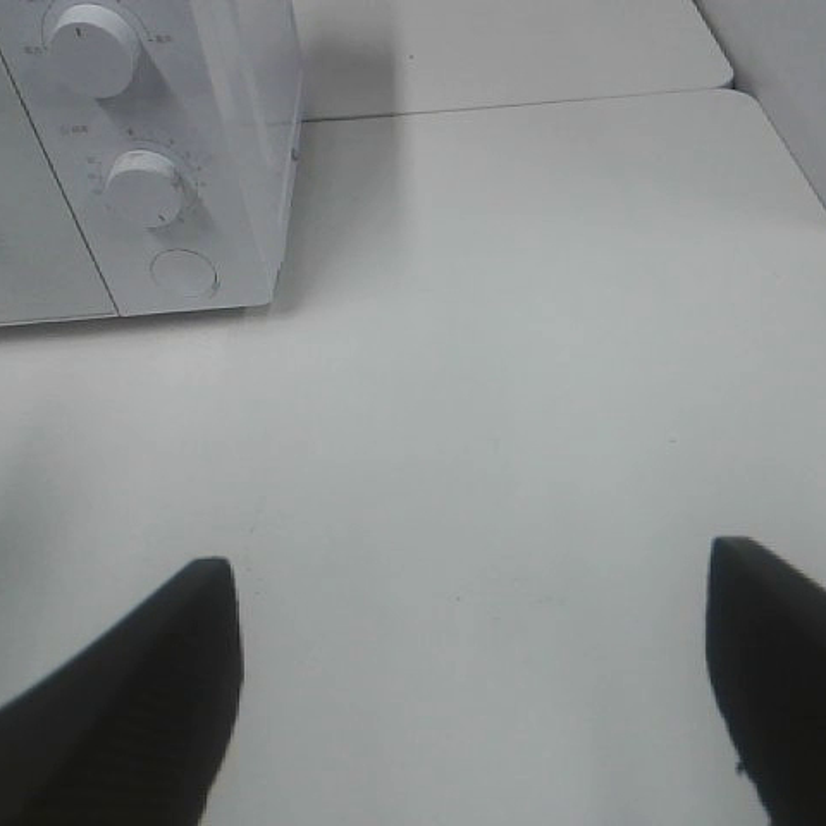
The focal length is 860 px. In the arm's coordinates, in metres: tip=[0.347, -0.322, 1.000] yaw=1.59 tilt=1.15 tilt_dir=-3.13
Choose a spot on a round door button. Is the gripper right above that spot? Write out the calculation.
Round door button: at (93, 43)
Going straight down, the gripper lands: below the image
Offset right in the image ≈ -0.154 m
Offset up in the image ≈ 0.312 m
Image right, in the arm's axes = (cos(yaw), sin(yaw)) = (cos(1.59), sin(1.59)) = (-0.019, 1.000)
Image up, in the arm's axes = (-sin(yaw), cos(yaw)) = (-1.000, -0.019)
Move = offset right × image right + offset up × image up = -0.154 × (-0.019, 1.000) + 0.312 × (-1.000, -0.019) = (-0.309, -0.160) m
New position = tip + move = (0.347, -0.322) + (-0.309, -0.160) = (0.038, -0.482) m
Length of the move = √((-0.309)² + (-0.160)²) = 0.348 m
Lined up (within 0.02 m)? 0.348 ≥ 0.02, so no
